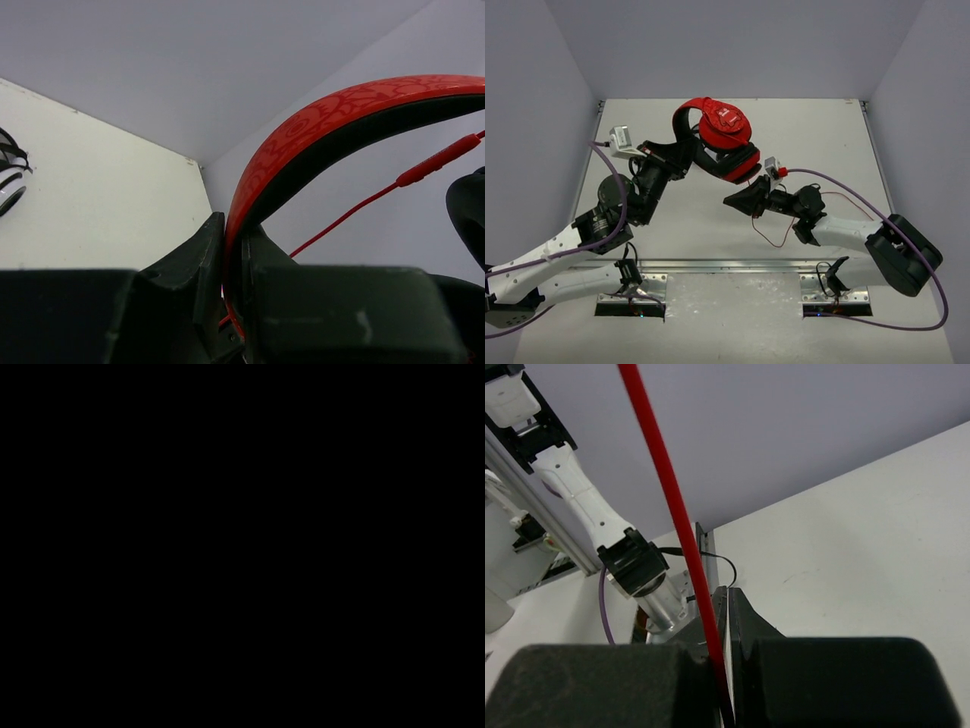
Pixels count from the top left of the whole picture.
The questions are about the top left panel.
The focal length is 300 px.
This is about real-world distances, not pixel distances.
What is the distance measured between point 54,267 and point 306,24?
76.4 cm

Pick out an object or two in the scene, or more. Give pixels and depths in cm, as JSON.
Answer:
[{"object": "headband", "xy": [318, 125], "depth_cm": 9.9}]

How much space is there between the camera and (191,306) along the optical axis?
0.061 m

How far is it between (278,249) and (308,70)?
0.883 meters

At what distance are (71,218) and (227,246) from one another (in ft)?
1.822

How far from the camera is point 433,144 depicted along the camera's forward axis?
71.7cm

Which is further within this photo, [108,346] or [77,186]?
[77,186]

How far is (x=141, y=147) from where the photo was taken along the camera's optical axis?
85.2 cm

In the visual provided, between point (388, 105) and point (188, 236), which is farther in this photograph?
point (188, 236)

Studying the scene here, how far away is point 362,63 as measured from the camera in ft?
2.838

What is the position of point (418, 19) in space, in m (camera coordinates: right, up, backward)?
(0.478, 0.456, -0.803)

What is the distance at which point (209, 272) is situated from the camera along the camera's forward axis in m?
0.086

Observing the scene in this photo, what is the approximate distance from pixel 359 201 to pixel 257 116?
42.5 cm

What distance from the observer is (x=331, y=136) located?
0.096 meters

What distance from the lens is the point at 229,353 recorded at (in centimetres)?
28.6

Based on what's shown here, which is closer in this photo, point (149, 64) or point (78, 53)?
point (78, 53)

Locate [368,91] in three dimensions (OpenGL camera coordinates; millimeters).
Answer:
(42, 32, -101)

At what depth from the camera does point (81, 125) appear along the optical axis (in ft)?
2.320
